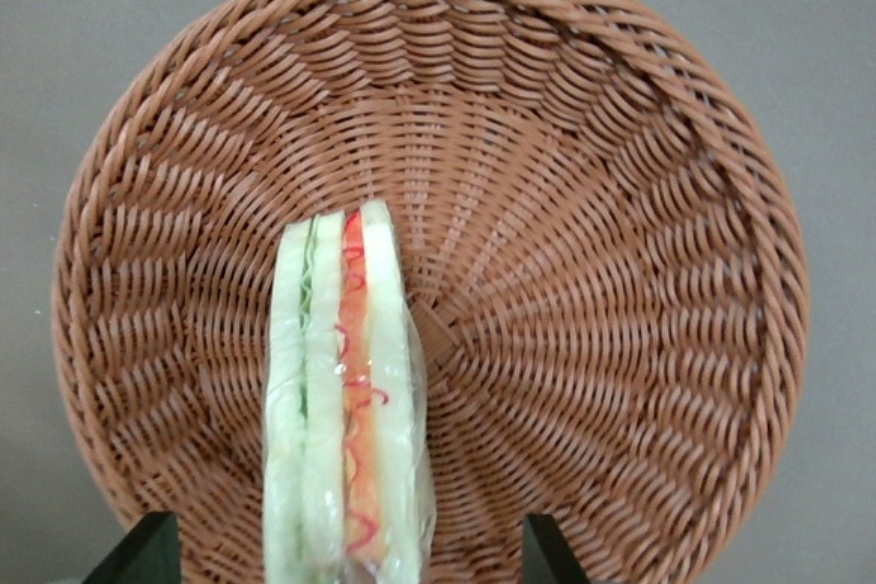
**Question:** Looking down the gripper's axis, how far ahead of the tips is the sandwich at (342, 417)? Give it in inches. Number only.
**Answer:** 0.9

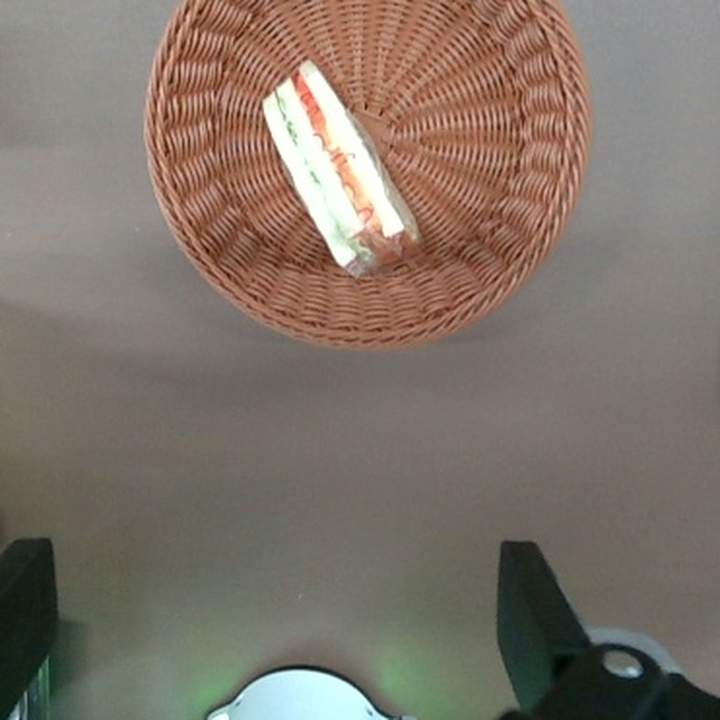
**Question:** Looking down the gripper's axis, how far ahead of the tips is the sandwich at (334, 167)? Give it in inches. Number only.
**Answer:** 12.5

